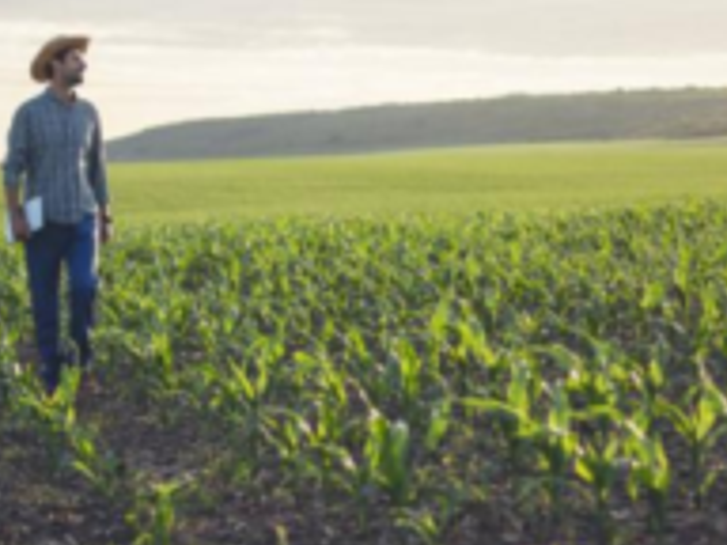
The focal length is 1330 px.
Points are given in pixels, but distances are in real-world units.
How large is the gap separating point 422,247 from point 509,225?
630 cm

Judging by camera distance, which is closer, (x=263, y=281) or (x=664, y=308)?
(x=664, y=308)

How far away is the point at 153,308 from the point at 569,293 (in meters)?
5.29

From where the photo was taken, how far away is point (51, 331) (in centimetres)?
1170

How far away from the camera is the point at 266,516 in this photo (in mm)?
8264

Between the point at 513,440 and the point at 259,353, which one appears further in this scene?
the point at 259,353

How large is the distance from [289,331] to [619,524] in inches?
313

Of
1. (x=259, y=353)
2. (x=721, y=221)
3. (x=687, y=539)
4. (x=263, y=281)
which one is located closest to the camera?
(x=687, y=539)

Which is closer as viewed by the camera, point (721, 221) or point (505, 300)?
point (505, 300)

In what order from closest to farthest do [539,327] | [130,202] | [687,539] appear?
1. [687,539]
2. [539,327]
3. [130,202]

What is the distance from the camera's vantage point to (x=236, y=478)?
29.2 ft

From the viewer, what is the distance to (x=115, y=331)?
1395cm

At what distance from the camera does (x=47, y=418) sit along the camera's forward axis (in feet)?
32.3

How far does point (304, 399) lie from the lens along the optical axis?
35.8 ft

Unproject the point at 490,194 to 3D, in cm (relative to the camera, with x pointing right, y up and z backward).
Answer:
(549, 342, -5832)

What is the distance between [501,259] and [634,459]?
1277 cm

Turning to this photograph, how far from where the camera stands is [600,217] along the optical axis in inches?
1200

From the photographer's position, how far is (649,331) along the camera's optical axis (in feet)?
46.4

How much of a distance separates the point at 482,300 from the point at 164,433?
5.54 meters

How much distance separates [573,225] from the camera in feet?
90.9

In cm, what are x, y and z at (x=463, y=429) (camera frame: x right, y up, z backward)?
(73, -115, -999)

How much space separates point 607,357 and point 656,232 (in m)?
17.3

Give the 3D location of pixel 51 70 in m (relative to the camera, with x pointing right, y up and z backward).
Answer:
(-2.71, 1.75, -11.37)
